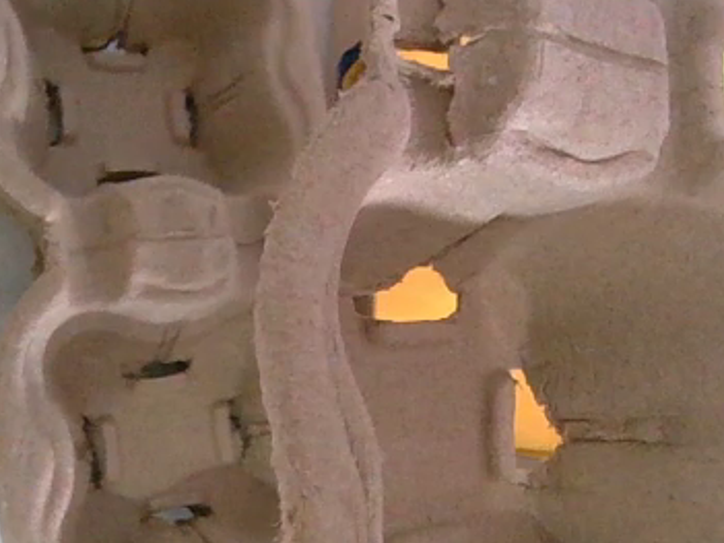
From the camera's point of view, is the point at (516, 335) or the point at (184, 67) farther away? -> The point at (184, 67)
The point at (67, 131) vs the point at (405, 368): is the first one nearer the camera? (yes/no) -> No
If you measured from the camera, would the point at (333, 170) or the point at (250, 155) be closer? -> The point at (333, 170)
